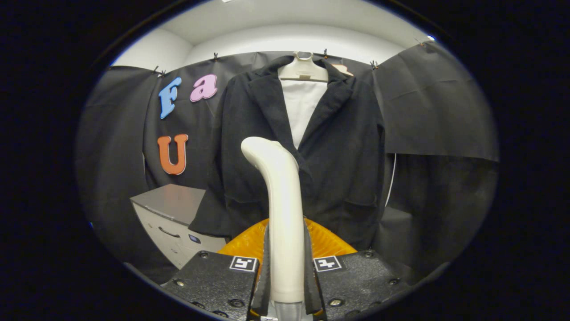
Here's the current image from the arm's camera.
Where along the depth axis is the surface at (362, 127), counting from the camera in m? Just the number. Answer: 0.293
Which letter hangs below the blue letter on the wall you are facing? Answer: The orange U
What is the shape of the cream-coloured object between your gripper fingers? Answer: Long with a bent top
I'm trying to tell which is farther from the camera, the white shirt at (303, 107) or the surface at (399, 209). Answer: surface at (399, 209)
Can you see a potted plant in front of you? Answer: No
